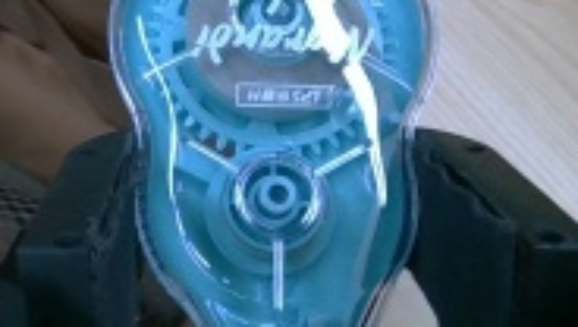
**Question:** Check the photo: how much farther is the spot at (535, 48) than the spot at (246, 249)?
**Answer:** approx. 20.2 cm

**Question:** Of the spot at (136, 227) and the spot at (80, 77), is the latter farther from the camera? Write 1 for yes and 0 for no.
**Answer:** 1

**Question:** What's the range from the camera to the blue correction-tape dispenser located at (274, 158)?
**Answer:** approx. 8.6 cm

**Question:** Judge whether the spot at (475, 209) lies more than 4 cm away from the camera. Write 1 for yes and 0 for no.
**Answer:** 1

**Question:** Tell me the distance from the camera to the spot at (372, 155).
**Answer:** approx. 8.8 cm

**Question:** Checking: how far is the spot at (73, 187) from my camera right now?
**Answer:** approx. 7.9 cm

